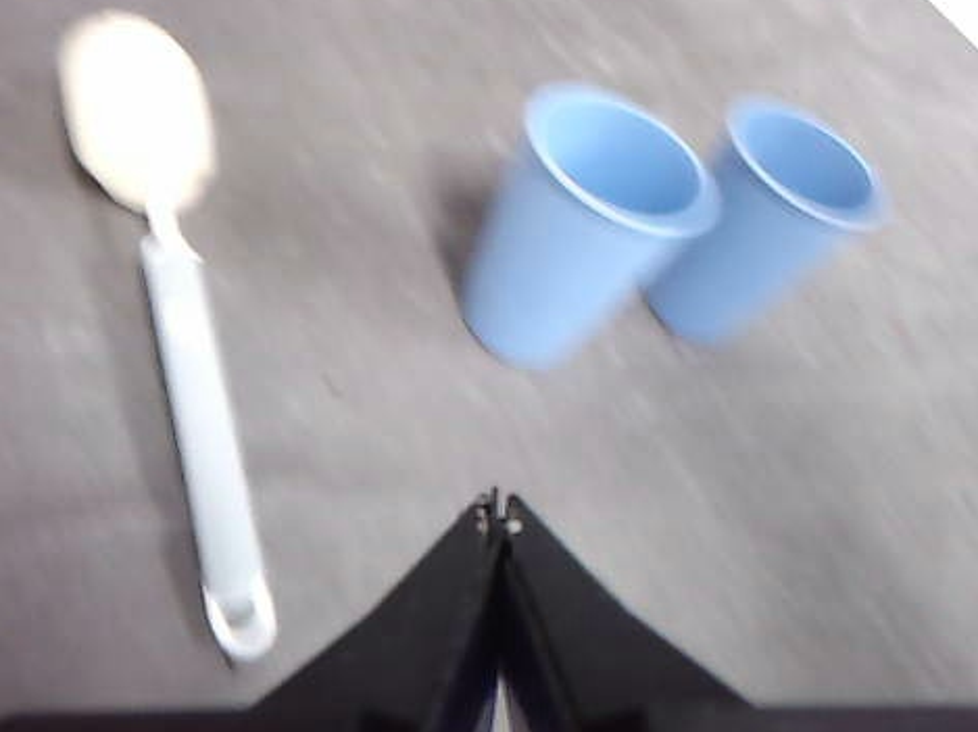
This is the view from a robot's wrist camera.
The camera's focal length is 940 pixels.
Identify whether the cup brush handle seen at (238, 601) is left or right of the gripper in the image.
left
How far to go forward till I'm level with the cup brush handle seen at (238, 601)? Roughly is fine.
14 cm
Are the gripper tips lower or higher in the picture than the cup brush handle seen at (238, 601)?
higher
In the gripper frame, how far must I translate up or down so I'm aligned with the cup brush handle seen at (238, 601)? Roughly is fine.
down: 12 cm
